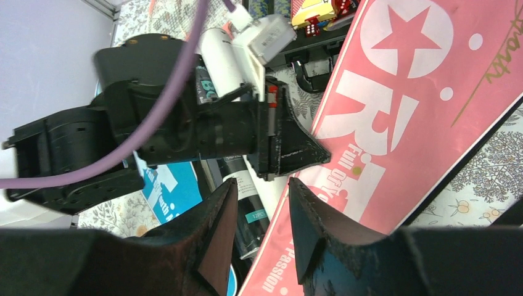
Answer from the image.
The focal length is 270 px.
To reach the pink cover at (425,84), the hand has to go right.
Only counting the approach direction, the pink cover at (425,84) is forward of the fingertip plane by 168mm.
